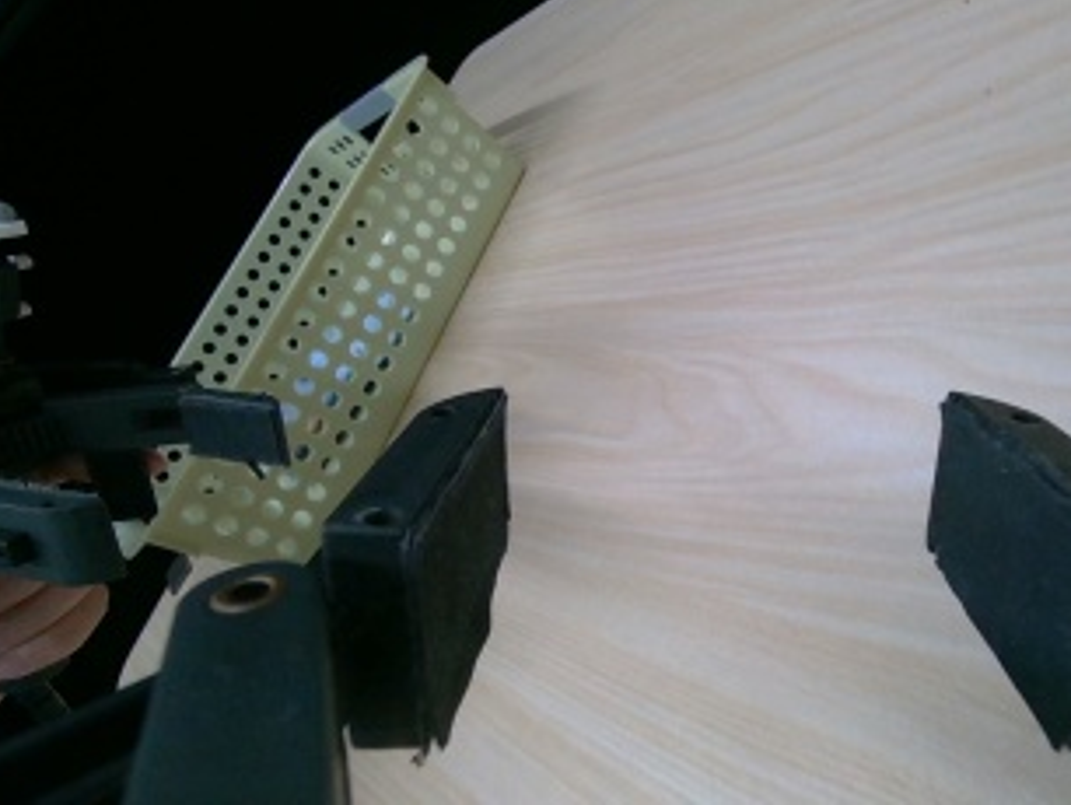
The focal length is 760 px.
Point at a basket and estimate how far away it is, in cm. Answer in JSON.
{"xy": [316, 334], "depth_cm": 38.1}
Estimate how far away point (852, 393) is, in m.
0.207
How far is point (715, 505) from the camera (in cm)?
22.3
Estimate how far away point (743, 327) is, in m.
0.252
